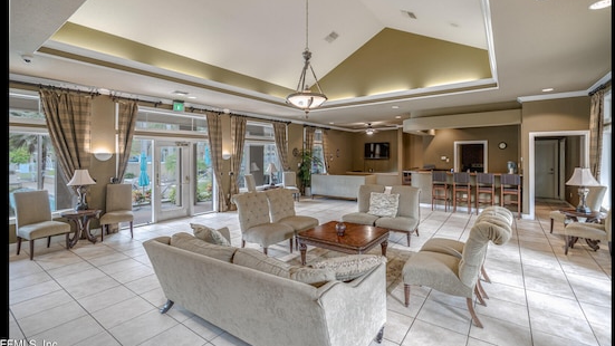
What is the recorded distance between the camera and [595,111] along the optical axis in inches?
206

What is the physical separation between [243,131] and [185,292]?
18.8 ft

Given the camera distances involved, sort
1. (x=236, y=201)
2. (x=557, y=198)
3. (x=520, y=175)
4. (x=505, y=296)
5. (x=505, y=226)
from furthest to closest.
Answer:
(x=557, y=198)
(x=520, y=175)
(x=236, y=201)
(x=505, y=296)
(x=505, y=226)

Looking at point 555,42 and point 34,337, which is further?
point 555,42

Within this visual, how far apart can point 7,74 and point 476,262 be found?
9.47 ft

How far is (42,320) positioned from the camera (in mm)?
2699

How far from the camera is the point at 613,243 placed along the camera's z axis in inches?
23.9

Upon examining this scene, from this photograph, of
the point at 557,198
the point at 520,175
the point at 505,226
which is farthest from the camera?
the point at 557,198

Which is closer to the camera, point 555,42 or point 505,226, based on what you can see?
point 505,226

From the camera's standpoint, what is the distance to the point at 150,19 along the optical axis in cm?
403

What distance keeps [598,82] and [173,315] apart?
733 centimetres

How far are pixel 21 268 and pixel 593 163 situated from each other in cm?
937

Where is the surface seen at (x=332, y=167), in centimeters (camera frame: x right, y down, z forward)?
(100, -22, 1176)

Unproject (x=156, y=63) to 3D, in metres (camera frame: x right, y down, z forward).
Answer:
(-2.42, -1.77, 4.58)

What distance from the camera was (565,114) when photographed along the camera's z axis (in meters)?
5.86

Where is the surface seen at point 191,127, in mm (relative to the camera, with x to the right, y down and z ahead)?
(-2769, -1085, 6856)

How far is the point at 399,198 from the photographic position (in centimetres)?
474

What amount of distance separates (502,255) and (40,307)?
554 cm

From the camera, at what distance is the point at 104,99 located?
17.5 ft

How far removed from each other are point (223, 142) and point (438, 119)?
18.9 ft

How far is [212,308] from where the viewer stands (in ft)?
7.48

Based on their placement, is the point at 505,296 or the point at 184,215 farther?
the point at 184,215

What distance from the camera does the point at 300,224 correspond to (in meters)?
4.37
